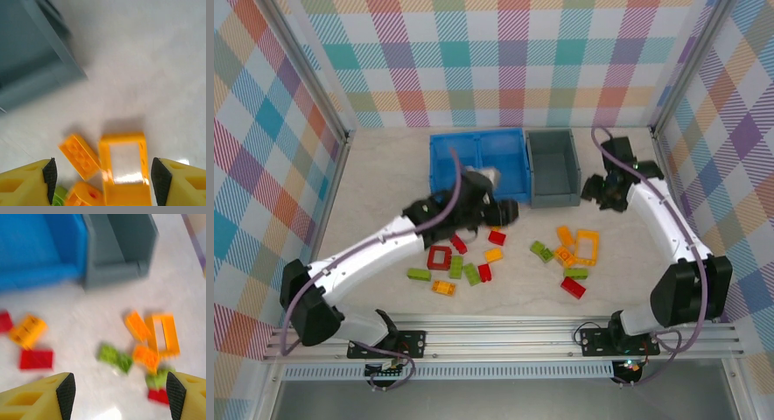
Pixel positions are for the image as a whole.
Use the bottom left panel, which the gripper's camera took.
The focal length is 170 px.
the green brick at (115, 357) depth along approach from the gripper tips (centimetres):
18.8
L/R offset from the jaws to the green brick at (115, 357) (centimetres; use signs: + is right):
-0.7
